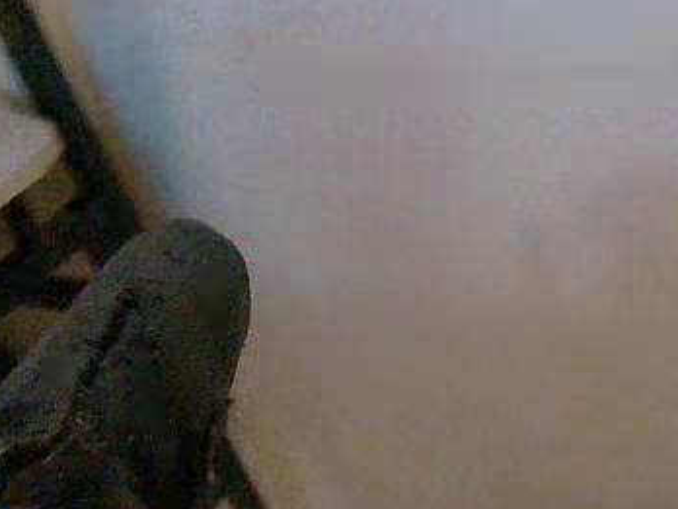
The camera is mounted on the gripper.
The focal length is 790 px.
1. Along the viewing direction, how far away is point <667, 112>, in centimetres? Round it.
37 centimetres.
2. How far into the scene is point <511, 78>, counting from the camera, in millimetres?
406 millimetres.
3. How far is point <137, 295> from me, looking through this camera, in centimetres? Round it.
8 centimetres.
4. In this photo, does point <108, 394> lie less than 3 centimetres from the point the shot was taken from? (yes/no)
No.
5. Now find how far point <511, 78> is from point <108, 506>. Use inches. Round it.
15 inches.
